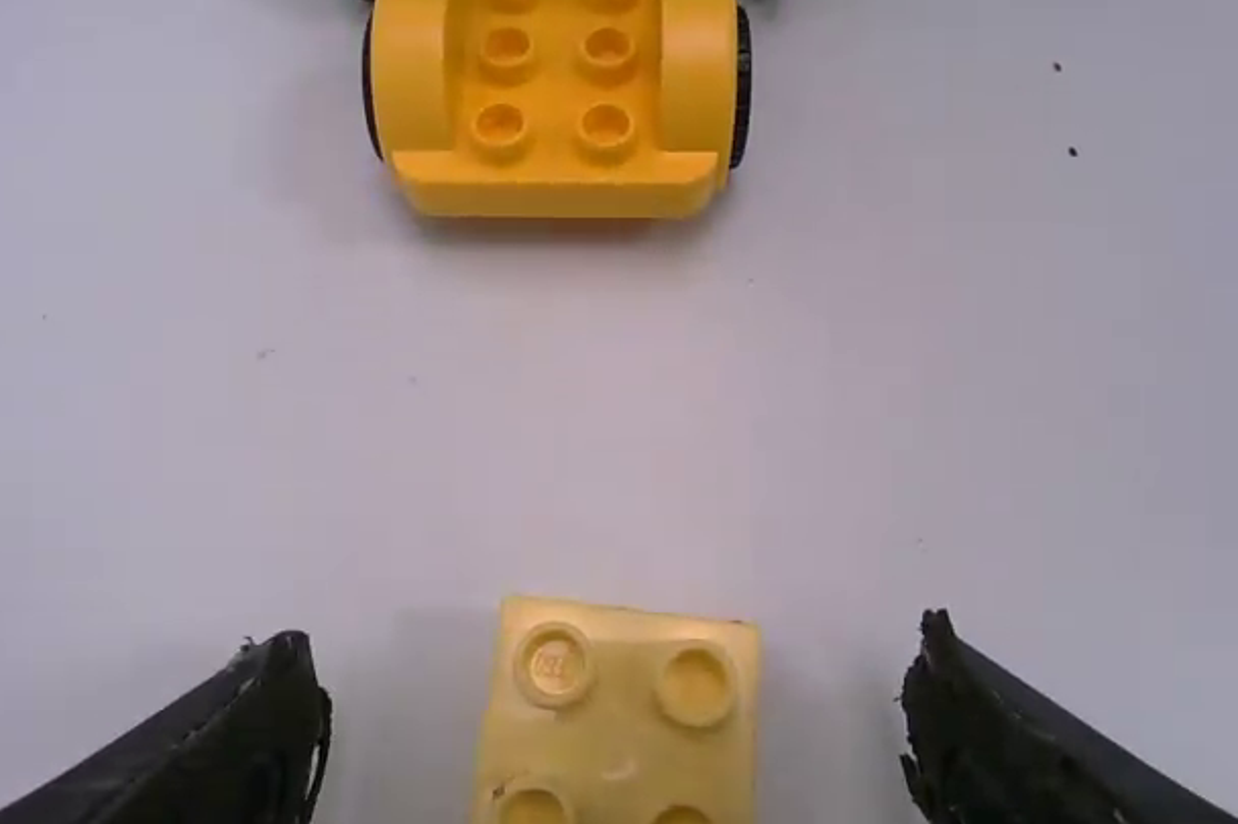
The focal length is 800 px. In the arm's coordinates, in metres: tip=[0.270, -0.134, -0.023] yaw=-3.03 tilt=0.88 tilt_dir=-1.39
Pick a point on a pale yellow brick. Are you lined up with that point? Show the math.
Pale yellow brick: pixel (617, 761)
Spot straight below the gripper: (607, 680)
Error right in the picture ≈ 0.002 m
Error up in the picture ≈ -0.009 m
Picture right, in the arm's axes = (cos(yaw), sin(yaw)) = (cos(-3.03), sin(-3.03)) = (-0.994, -0.111)
Picture up, in the arm's axes = (-sin(yaw), cos(yaw)) = (0.111, -0.994)
Move = error right × picture right + error up × picture up = 0.002 × (-0.994, -0.111) + (-0.009) × (0.111, -0.994) = (-0.003, 0.009) m
Goal = tip + move = (0.270, -0.134) + (-0.003, 0.009) = (0.267, -0.125) m
Length of the move = √((-0.003)² + 0.009²) = 0.009 m
Lined up (within 0.02 m)? 0.009 < 0.02, so yes
